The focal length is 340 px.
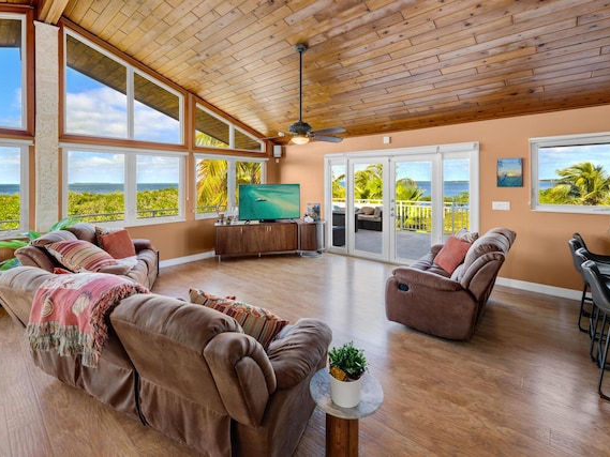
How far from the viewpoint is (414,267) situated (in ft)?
12.8

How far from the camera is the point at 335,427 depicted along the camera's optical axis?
161cm

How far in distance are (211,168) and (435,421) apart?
6.02 m

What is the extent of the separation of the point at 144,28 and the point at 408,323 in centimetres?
503

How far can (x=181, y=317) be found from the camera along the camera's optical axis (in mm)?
1415

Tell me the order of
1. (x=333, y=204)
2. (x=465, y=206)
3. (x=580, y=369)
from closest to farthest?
(x=580, y=369) → (x=465, y=206) → (x=333, y=204)

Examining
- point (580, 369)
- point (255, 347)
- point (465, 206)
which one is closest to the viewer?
point (255, 347)

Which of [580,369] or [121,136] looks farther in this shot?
[121,136]

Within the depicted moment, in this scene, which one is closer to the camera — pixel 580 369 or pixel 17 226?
pixel 580 369

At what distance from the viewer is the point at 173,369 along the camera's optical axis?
60.1 inches

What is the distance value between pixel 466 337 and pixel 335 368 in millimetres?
2134

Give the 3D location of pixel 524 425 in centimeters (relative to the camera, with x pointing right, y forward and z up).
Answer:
(132, 210, -119)

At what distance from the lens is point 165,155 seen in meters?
6.14

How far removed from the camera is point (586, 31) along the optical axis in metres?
3.24

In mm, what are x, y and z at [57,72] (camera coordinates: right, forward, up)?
(-3363, 4603, 2124)

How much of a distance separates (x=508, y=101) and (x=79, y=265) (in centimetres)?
546

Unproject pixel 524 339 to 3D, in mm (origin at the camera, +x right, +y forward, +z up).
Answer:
(2051, 3260, -1042)

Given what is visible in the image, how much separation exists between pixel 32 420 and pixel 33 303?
2.71ft

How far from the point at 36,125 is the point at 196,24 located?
2.50 m

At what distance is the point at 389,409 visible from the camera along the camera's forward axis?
2.23 meters

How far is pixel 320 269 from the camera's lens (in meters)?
5.96

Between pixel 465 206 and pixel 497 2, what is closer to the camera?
pixel 497 2

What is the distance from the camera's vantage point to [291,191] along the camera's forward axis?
23.2 feet
